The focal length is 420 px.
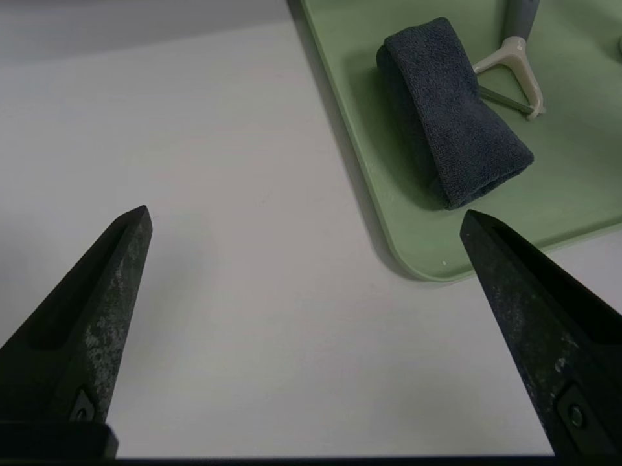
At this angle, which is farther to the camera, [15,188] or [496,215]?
[496,215]

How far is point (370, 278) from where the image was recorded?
0.935 feet

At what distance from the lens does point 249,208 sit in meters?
0.279

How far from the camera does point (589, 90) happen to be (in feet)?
1.207

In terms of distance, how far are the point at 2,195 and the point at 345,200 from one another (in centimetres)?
22.3

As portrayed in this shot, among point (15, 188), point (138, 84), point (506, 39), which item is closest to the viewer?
point (15, 188)

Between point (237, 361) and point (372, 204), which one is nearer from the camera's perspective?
point (237, 361)

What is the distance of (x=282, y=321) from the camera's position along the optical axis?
0.264 metres

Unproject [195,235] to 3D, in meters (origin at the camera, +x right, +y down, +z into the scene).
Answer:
(-0.075, 0.002, 0.266)

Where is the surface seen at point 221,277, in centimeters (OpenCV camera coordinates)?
(-5.8, 2.9, 26.3)

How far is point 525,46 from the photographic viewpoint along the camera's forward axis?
0.348m

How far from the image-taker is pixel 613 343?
81mm

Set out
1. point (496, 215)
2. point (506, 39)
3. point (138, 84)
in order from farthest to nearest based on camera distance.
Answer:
point (506, 39), point (496, 215), point (138, 84)

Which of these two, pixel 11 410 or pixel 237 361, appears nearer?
pixel 11 410

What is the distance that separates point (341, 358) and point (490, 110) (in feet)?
0.628

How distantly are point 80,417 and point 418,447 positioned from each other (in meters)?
0.240

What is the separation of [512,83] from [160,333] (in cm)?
32.9

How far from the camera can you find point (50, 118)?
265 millimetres

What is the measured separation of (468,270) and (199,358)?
0.190 metres

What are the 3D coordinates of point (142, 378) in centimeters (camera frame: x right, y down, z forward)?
(-9.9, 8.6, 23.7)

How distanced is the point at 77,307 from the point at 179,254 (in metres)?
0.185

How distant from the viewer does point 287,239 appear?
0.916 feet

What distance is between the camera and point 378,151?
309 mm
